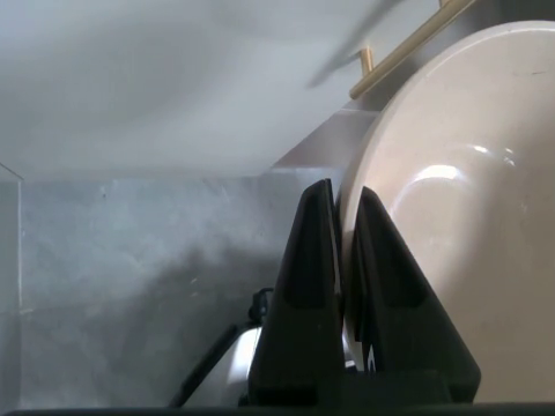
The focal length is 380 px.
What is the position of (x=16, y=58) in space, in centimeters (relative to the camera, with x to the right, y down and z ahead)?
(-17.0, -9.8, 26.1)

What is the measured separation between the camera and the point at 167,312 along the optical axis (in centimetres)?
76.7

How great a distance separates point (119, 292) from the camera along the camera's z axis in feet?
2.437

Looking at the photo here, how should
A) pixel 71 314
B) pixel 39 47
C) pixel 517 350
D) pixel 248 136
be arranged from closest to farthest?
pixel 517 350 → pixel 39 47 → pixel 248 136 → pixel 71 314

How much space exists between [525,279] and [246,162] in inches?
20.11

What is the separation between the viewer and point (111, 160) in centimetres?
53.6

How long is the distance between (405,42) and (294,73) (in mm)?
104

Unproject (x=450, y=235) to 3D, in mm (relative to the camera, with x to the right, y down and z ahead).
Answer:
(77, 12, 161)

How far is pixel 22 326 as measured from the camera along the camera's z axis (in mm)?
694

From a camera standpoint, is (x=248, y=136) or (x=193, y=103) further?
(x=248, y=136)

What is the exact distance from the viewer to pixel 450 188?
160 mm

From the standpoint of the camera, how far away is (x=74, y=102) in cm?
33.8

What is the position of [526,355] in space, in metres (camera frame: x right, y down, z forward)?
(0.101, 0.060, 0.141)

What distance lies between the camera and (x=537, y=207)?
0.508ft

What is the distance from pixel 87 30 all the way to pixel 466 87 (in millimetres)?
220

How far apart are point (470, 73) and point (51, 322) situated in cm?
79.2

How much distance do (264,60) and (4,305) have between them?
60.7 cm

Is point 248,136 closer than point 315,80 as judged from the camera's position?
No

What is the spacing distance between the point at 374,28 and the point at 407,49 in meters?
0.029

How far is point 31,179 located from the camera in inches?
23.93

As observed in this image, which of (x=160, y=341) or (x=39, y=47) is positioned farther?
(x=160, y=341)

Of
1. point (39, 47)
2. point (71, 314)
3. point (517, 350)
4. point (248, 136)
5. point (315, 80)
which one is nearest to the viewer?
point (517, 350)

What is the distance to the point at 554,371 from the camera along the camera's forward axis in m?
0.133
